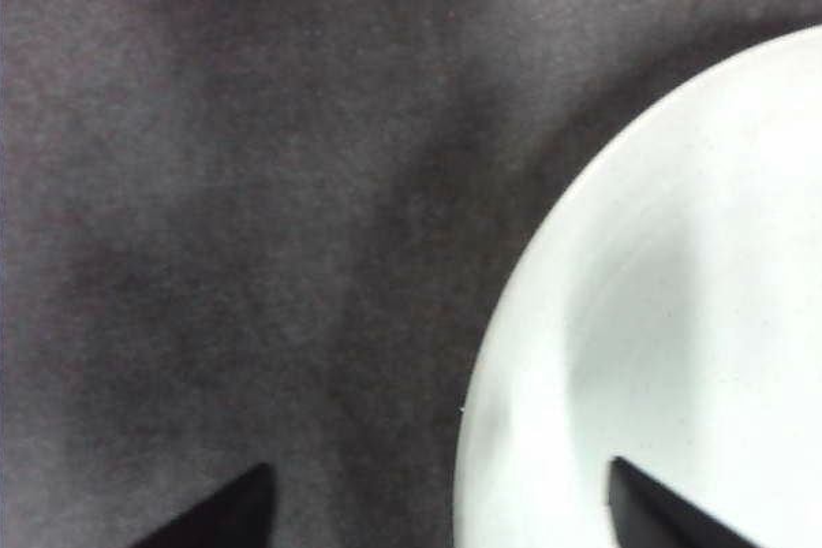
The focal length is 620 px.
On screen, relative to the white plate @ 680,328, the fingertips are lower.
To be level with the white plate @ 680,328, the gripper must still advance 1.5 inches.
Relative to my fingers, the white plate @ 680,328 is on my right.
